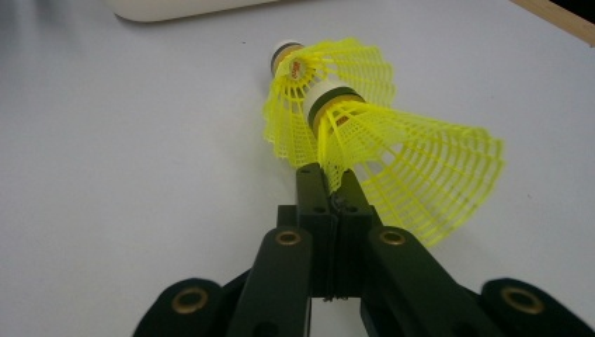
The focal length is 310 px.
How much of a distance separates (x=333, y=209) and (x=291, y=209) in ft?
0.048

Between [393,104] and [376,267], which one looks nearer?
[376,267]

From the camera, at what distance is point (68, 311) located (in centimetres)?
11.4

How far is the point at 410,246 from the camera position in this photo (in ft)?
0.223

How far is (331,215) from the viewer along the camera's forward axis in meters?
0.078

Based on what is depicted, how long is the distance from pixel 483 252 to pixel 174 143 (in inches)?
6.42

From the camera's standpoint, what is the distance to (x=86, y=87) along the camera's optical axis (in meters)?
0.182

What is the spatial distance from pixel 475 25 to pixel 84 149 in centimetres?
30.6

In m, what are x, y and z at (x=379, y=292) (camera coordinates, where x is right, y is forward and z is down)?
(0.018, 0.067, 0.027)

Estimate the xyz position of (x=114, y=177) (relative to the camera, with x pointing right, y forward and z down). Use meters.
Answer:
(-0.089, 0.149, 0.005)

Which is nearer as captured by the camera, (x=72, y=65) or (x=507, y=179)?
(x=507, y=179)

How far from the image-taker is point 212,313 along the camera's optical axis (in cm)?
5.2

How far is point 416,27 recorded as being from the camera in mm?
252

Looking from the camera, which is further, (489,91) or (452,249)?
(489,91)

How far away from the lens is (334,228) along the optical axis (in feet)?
0.256

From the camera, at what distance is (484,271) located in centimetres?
13.7

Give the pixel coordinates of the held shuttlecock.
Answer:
(392, 159)

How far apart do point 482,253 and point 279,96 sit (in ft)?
0.410
